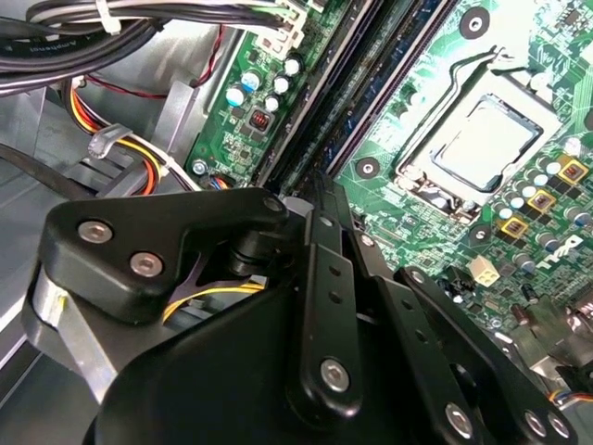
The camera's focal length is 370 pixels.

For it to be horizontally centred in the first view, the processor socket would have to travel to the left.
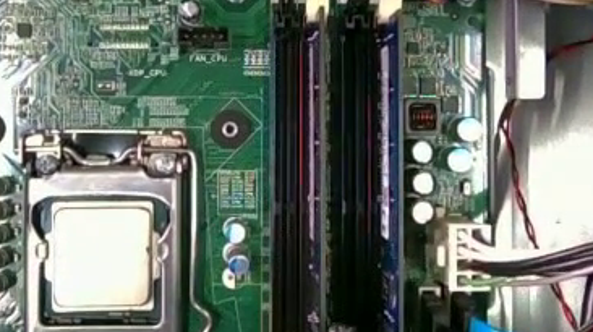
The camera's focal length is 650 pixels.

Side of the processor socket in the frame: left.
